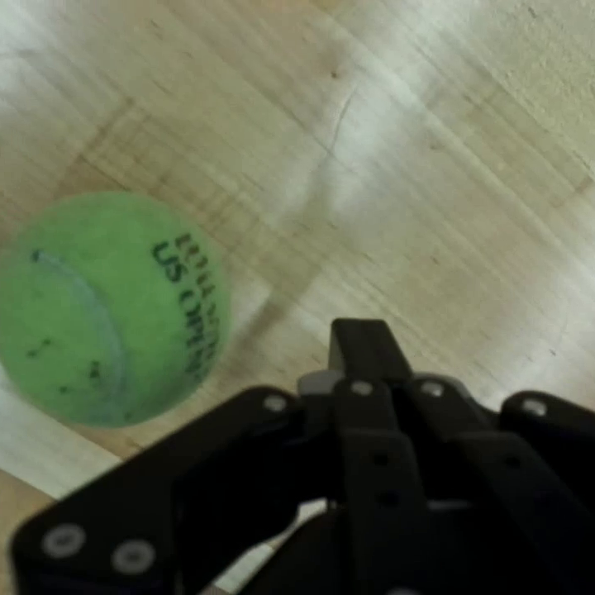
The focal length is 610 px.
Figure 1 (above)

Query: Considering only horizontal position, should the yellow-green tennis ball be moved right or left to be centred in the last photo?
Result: right
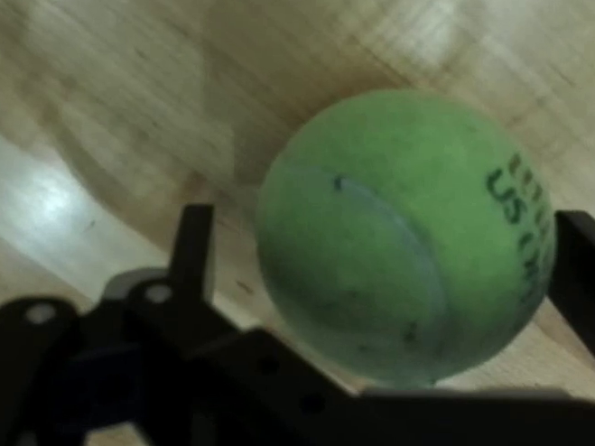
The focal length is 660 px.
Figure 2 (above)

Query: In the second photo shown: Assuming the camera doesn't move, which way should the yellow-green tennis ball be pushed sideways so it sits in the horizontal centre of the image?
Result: left
